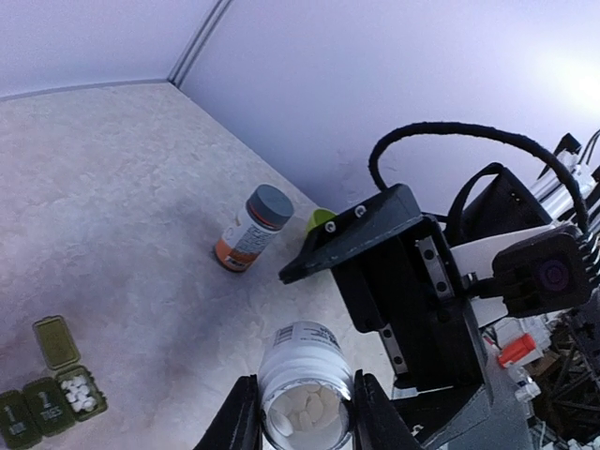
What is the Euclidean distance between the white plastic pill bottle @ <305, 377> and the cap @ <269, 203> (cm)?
29.1 cm
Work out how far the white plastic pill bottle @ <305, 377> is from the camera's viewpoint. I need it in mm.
80 mm
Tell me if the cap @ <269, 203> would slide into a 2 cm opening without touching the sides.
no
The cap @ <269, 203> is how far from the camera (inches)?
14.2 in
